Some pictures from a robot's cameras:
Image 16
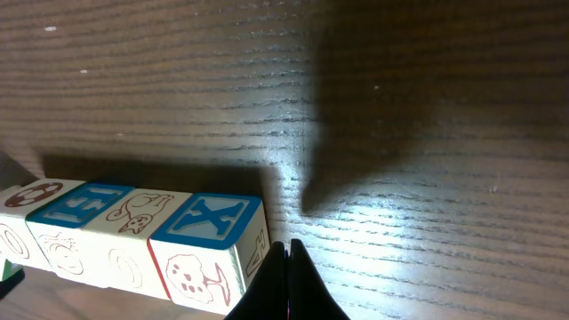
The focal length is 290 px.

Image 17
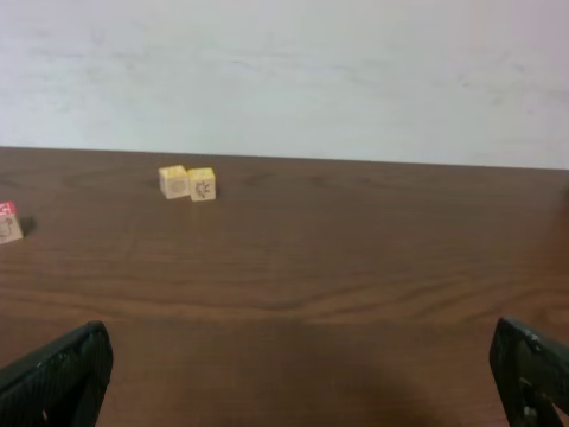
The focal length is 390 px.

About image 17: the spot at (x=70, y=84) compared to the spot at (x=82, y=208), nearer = spot at (x=82, y=208)
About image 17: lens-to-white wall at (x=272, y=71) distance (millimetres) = 539
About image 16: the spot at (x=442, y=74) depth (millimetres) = 74
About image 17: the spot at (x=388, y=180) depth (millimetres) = 554
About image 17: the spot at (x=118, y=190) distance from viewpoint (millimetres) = 487
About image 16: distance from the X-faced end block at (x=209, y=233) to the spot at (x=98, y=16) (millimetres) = 83
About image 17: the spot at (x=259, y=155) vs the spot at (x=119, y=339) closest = spot at (x=119, y=339)
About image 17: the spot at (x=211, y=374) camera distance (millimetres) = 275
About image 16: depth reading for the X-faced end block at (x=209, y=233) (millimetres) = 94
